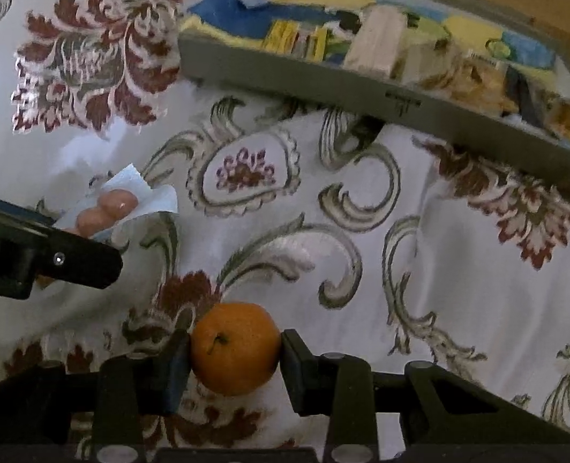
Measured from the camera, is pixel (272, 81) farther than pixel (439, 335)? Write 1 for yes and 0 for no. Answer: 1
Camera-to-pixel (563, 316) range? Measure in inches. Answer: ~7.7 in
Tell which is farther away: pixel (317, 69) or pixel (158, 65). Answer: pixel (158, 65)
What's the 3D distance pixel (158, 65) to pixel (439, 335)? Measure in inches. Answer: ~11.2 in
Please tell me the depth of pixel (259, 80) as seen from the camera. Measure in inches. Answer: ~10.8 in
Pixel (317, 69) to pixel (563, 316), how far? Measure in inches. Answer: ~8.7 in
